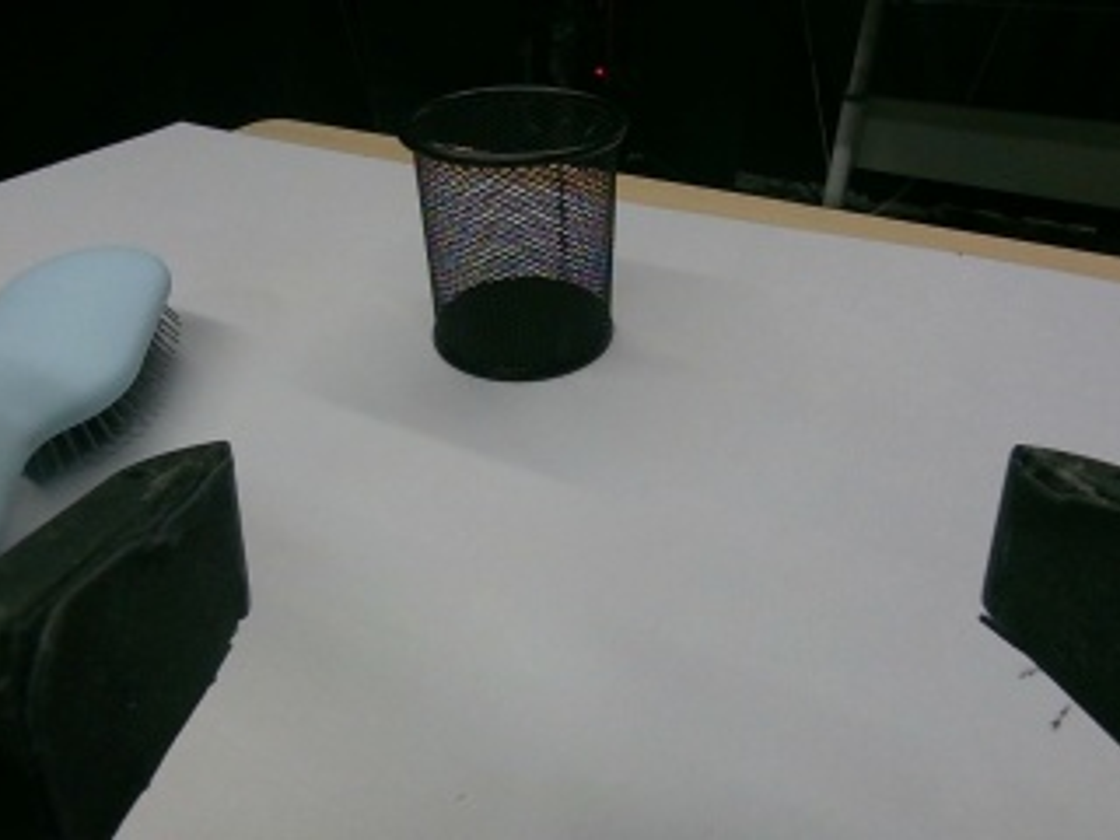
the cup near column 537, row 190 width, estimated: 73 mm
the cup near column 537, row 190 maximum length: 125 mm
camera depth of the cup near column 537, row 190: 273 mm
